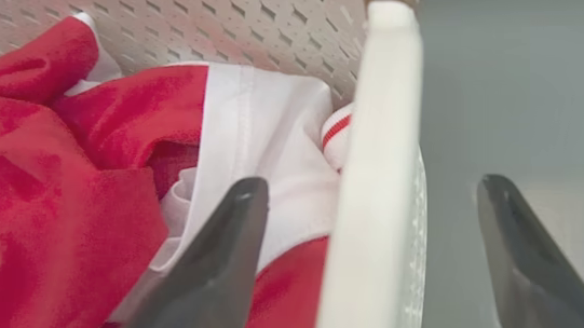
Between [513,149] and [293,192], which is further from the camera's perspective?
[513,149]

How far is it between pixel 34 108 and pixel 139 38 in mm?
46

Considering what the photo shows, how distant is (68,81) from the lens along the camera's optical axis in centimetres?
22.0

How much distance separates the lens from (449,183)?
229mm

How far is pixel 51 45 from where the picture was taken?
0.216 metres

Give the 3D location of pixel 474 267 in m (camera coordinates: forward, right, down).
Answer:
(0.211, 0.076, 0.043)

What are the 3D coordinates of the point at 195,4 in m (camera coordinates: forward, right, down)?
(0.198, -0.033, -0.056)

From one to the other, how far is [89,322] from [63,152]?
5.5 cm

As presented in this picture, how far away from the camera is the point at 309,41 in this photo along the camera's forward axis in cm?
18.8

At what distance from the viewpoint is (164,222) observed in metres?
0.179

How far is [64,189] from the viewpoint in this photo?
178 millimetres

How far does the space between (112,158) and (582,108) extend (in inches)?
7.49

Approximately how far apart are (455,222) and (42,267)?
0.497 ft

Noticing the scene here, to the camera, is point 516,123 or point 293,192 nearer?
point 293,192

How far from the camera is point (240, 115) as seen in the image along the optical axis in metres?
0.179

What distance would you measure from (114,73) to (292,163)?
0.102 metres

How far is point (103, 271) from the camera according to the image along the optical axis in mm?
168

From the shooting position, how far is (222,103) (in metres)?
0.181

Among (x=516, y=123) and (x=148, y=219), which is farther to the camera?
(x=516, y=123)

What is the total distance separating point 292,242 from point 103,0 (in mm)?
124

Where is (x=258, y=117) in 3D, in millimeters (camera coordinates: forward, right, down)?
(178, -10, -15)
